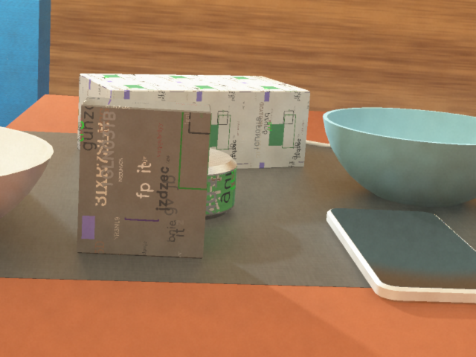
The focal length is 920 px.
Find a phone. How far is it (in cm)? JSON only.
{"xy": [407, 255], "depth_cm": 51.9}
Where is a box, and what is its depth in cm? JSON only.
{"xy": [143, 178], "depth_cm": 50.1}
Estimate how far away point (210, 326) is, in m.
0.421
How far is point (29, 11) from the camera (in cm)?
290.3
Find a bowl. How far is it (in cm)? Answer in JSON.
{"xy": [407, 159], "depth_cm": 62.4}
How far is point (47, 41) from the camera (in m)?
3.092
